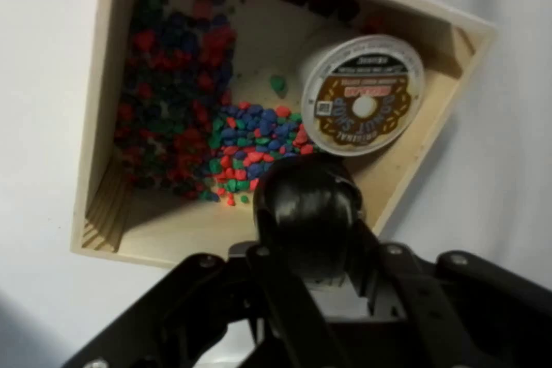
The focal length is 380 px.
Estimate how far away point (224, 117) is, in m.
0.201
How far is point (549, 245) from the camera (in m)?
0.274
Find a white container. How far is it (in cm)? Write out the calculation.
Location: (361, 74)
Opposite edges: (303, 92), (422, 92)
Size in pixels = 422 - 303 = 119 px
Physical size ≈ 4.9 cm
Depth = focal length · physical size / size in pixels = 380 · 4.9 / 119 = 15.6 cm
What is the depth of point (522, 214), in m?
0.259
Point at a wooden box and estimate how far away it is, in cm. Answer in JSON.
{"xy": [140, 226], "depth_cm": 19.2}
